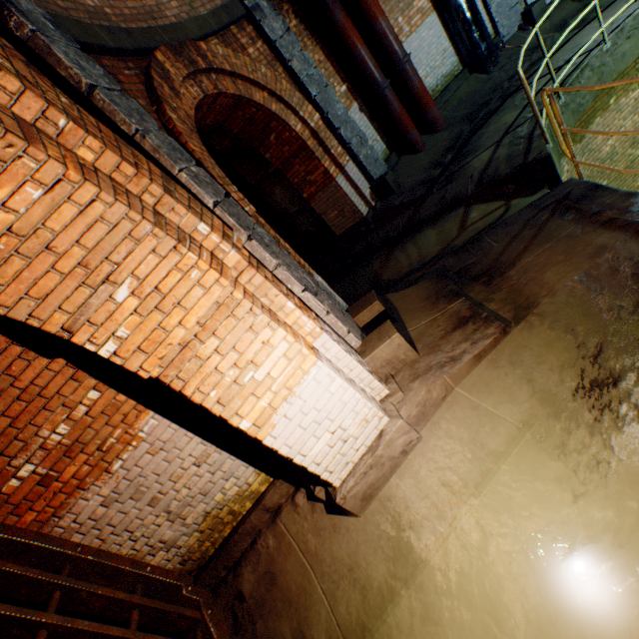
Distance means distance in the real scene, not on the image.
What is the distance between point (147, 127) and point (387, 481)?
3989mm

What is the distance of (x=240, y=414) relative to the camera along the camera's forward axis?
2.60 meters

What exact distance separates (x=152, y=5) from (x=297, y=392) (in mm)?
6038

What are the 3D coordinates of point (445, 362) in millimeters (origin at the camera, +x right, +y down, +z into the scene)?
(1369, 471, 3463)

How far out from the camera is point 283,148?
22.1 ft

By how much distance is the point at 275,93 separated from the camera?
239 inches

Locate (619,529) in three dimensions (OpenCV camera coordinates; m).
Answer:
(2.00, 1.40, 2.12)

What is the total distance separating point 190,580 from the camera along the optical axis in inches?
138

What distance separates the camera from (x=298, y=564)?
330 centimetres

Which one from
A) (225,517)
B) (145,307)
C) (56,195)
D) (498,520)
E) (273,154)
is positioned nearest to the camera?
(56,195)

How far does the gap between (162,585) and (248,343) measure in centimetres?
291

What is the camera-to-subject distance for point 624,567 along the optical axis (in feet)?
6.59

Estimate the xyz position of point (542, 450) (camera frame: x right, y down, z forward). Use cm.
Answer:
(189, 111, 270)

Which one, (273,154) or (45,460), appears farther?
(273,154)

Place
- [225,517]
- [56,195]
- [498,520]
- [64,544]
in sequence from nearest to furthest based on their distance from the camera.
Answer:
[56,195]
[498,520]
[64,544]
[225,517]

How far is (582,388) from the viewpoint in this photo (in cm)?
279

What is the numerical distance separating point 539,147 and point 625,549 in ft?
18.3

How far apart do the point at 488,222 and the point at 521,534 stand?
4490mm

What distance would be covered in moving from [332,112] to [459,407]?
665 cm

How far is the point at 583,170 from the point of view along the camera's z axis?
693 centimetres

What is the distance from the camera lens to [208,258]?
2312mm

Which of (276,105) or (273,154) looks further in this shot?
(273,154)

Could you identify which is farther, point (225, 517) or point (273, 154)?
point (273, 154)
